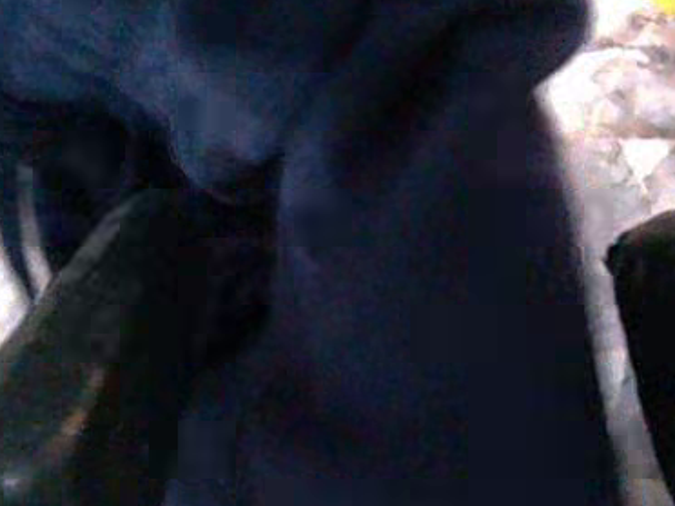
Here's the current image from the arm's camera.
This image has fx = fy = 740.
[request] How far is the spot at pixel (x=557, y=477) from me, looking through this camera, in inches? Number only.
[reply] 3.3
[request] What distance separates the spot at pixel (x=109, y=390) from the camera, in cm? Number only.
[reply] 6.5
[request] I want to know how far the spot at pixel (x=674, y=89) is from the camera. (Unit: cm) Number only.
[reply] 109.3
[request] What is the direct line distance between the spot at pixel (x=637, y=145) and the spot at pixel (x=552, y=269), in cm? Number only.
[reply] 105.2
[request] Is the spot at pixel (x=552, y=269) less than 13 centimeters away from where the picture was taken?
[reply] Yes
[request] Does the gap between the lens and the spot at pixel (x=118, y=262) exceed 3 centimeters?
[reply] Yes
